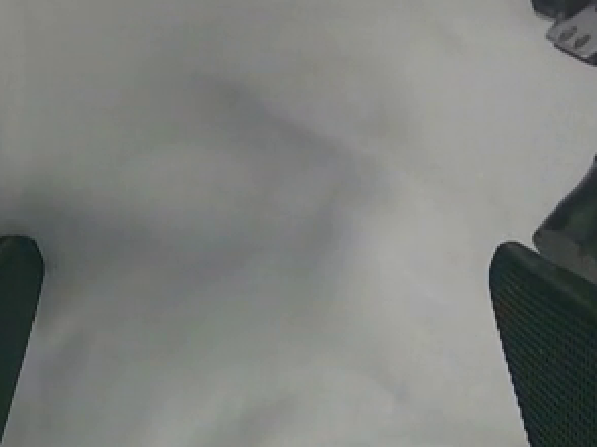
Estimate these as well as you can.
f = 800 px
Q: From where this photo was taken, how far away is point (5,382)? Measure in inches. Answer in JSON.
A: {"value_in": 5.3}
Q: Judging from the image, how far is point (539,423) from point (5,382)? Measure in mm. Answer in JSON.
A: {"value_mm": 87}
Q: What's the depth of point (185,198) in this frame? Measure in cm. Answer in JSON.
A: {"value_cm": 16.0}
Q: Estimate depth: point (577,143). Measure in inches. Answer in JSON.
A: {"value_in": 7.8}
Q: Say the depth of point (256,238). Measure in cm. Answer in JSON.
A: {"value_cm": 17.2}
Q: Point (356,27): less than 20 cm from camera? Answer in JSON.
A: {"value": true}
